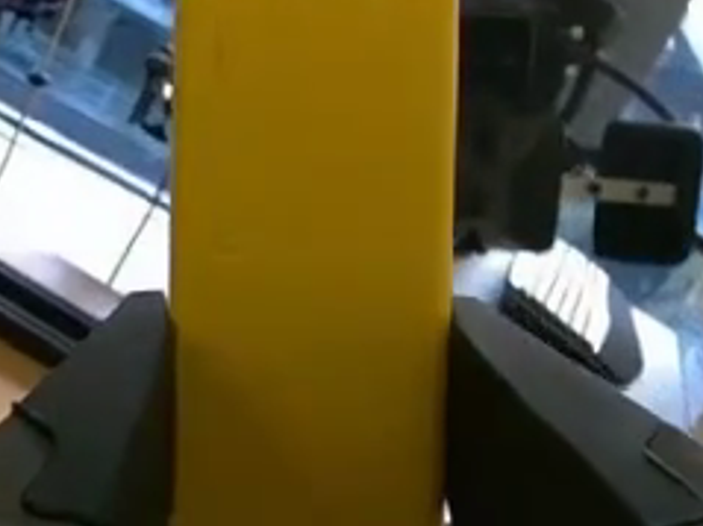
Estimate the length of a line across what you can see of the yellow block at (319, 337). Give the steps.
True size ~ 2.6 cm
Edge pixels: (178, 335), (442, 340)
Size in pixels = sqrt((442 - 178)**2 + (340 - 335)**2) = 264 px
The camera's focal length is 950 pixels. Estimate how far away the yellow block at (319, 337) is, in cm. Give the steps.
Depth = focal length * true size / size in pixels = 950 * 2.6 / 264 = 9.4 cm
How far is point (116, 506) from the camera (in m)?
0.063
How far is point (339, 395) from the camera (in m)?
0.093
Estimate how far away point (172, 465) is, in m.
0.081
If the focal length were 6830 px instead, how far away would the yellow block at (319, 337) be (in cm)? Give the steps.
Depth = focal length * true size / size in pixels = 6830 * 2.6 / 264 = 67.3 cm
